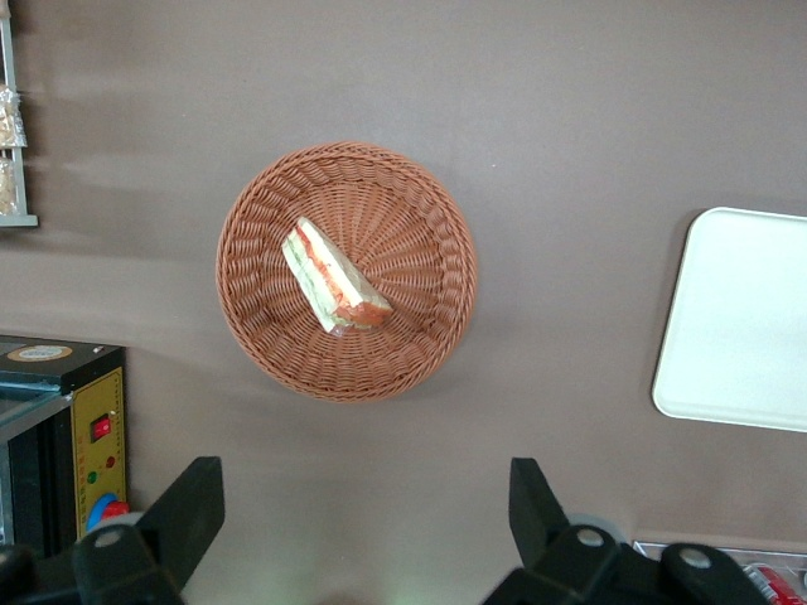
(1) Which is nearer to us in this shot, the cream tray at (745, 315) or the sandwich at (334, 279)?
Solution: sandwich
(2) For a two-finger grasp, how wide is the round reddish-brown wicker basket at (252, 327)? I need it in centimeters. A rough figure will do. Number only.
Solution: 29
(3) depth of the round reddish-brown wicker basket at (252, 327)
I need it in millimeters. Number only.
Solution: 584
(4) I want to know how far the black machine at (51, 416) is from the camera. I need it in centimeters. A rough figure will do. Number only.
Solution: 50
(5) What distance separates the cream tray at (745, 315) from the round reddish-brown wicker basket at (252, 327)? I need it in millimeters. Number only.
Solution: 603
